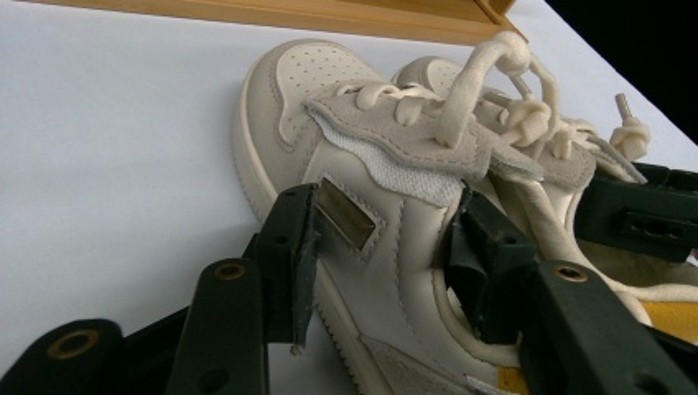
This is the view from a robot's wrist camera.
In this image, is pixel (280,106) over 20 centimetres away from the camera? No
the depth at pixel (628,148)? Round it. Tell me briefly. Roughly 13 centimetres.
Which would the camera see as farther away: pixel (512,150) or pixel (537,41)? Tell me briefly. The farther one is pixel (537,41).
is pixel (191,152) more distant from the lens than pixel (310,290) Yes
Is pixel (48,185) out past 5.9 centimetres from the camera? Yes
Give the 3D distance separating pixel (48,185) and pixel (191,152). Round it. Tell me briefly. I get 5 centimetres.
